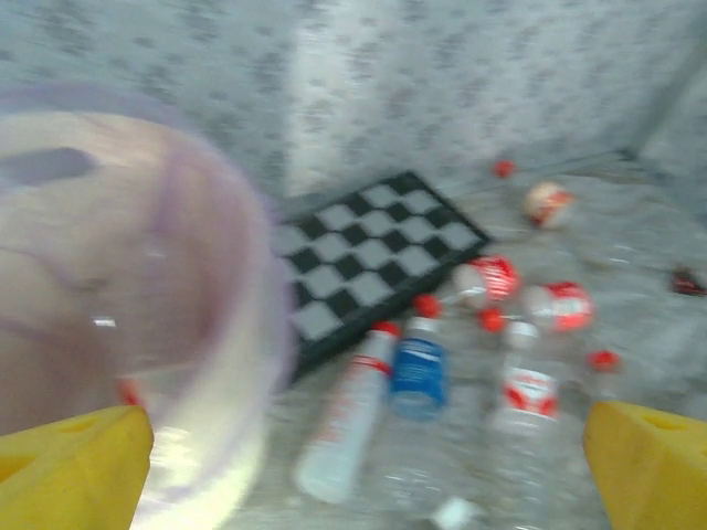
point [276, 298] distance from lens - 24.3 cm
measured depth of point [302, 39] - 46.5 cm
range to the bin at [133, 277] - 36.5 cm
